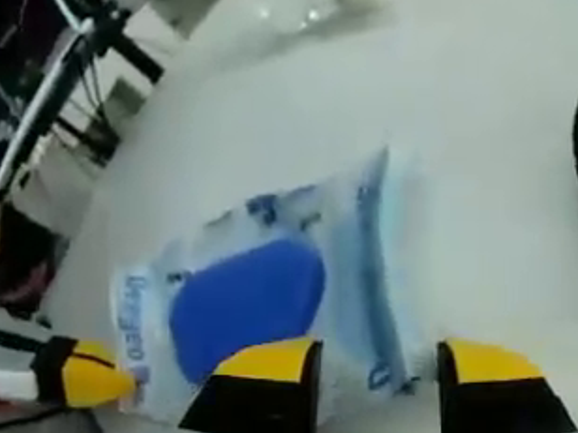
Comparing pixel (423, 246) with pixel (573, 355), the object at greater depth is pixel (423, 246).
Comparing pixel (423, 272) with pixel (269, 366), the object at greater depth is pixel (423, 272).
Comparing pixel (303, 287) with pixel (263, 396), the object at greater depth is pixel (303, 287).
The depth at pixel (89, 302) is 362 millimetres.
The vector from pixel (269, 366) to pixel (303, 287) has a length of 78 millimetres.
